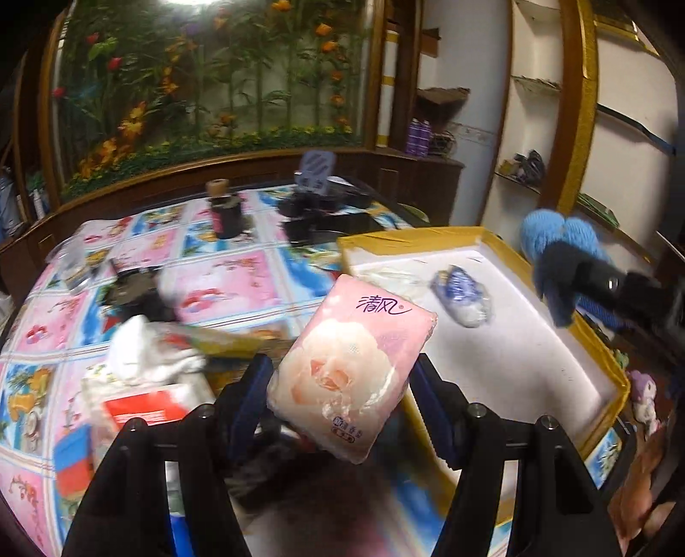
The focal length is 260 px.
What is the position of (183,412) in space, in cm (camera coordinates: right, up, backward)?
(-10.1, -7.9, -13.2)

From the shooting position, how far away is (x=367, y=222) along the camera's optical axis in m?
0.446

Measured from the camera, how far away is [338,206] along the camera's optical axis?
0.494 m

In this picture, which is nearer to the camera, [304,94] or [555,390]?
[555,390]

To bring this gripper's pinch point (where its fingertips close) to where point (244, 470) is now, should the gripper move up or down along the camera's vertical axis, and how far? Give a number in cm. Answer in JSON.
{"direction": "down", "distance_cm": 6.3}

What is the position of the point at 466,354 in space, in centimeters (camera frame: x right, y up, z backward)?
(12.2, -6.4, -23.1)

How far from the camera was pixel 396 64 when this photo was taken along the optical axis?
1.167 meters

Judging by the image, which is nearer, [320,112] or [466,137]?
[320,112]

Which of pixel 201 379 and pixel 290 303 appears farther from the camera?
pixel 290 303

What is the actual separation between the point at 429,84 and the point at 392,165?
2.530 ft

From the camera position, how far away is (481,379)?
207 mm

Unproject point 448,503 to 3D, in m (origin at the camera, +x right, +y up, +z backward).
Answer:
(0.067, -0.134, -0.113)

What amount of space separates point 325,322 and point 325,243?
290 mm

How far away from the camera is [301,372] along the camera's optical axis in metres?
0.108

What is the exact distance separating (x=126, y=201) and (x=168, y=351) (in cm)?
131.0

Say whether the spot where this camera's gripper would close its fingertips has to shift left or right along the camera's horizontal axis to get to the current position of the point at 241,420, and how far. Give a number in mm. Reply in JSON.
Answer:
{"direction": "left", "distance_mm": 34}

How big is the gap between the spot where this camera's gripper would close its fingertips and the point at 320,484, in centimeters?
10.0

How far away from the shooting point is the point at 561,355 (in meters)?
0.216

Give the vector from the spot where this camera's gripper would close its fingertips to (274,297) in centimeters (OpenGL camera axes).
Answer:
(-7.5, 2.4, -16.1)

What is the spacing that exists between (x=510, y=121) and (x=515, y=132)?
7.8cm

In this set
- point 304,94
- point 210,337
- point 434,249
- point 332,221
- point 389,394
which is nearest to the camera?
point 389,394

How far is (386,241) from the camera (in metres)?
0.338

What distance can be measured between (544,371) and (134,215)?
0.826m

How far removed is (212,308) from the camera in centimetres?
26.9

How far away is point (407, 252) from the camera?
1.156ft

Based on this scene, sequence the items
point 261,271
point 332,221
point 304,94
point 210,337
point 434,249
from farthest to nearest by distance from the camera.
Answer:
1. point 304,94
2. point 332,221
3. point 434,249
4. point 261,271
5. point 210,337

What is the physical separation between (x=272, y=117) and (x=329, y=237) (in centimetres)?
114.4
